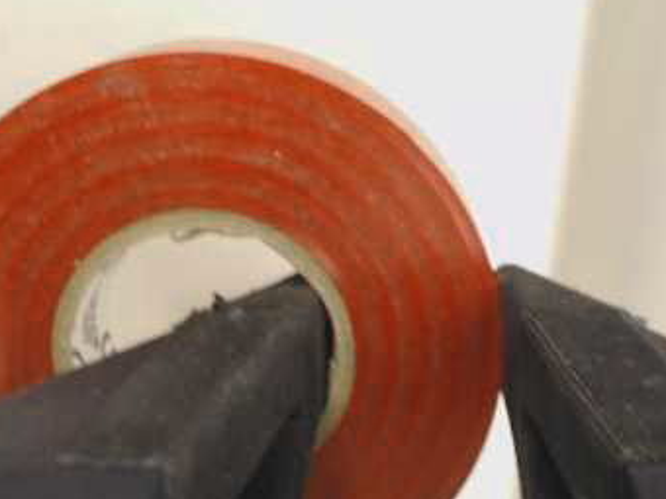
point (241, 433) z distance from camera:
4.5in
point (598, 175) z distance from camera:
8.1in
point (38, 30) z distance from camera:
8.6in
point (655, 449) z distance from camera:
3.7in
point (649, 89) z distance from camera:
8.0in
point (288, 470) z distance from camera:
5.6in
